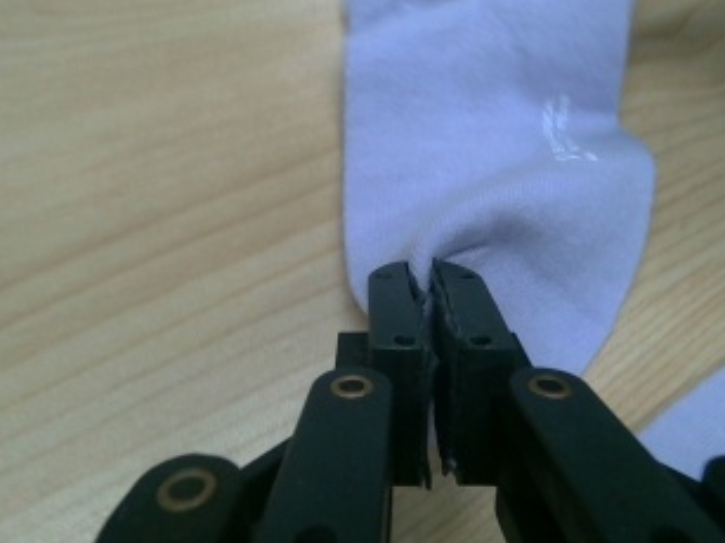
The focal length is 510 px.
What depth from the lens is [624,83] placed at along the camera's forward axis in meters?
0.167

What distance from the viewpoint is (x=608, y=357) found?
4.67 inches

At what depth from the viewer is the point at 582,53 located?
0.515ft

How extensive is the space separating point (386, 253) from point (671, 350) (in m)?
0.074

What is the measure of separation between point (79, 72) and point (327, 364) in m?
0.126

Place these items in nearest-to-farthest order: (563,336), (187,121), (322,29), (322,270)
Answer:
(563,336) < (322,270) < (187,121) < (322,29)

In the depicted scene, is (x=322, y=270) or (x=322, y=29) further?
(x=322, y=29)

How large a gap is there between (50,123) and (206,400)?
10.1cm

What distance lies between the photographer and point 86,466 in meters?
0.109

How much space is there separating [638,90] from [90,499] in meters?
0.191

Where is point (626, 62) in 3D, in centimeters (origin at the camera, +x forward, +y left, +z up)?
(17.2, -9.0, 7.1)

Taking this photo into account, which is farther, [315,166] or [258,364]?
[315,166]

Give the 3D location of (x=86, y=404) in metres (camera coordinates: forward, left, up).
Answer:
(0.116, 0.062, -0.030)

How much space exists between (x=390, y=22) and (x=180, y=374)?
128 millimetres

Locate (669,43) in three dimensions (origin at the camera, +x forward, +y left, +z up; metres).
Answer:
(0.177, -0.107, 0.080)

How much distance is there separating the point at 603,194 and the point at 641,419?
0.053 metres

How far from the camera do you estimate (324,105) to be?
0.160 meters

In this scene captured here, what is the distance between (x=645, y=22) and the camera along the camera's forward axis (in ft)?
0.598

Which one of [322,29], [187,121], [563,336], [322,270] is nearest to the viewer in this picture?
[563,336]

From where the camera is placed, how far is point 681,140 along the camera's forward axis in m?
0.156

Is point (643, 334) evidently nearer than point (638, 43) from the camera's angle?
Yes

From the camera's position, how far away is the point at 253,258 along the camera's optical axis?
0.134 m

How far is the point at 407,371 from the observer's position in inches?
2.99
